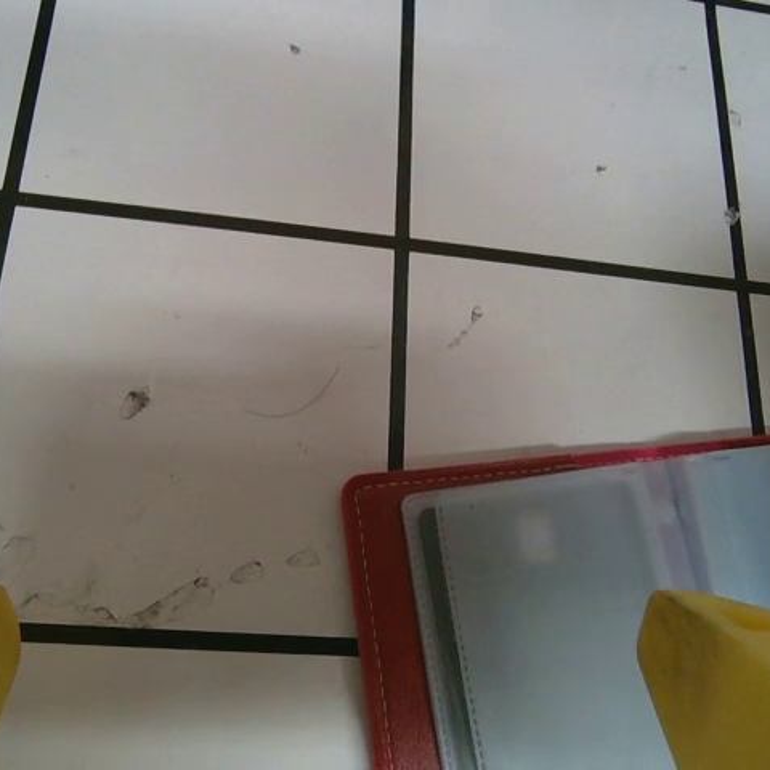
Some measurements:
Question: what's the in-plane offset to the red card holder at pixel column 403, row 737 from the tool tip's line
A rough figure will do. Reply in plain English.
Answer: Lining up the fingers on the red card holder means moving them 16 millimetres to the right and 54 millimetres down.

Question: What's the approach-axis offset to the red card holder from the fingertips? A rough figure will do. Reply in plain English.
Answer: The forward distance from the fingertips along the gripper's pointing direction to the red card holder is 19 millimetres.

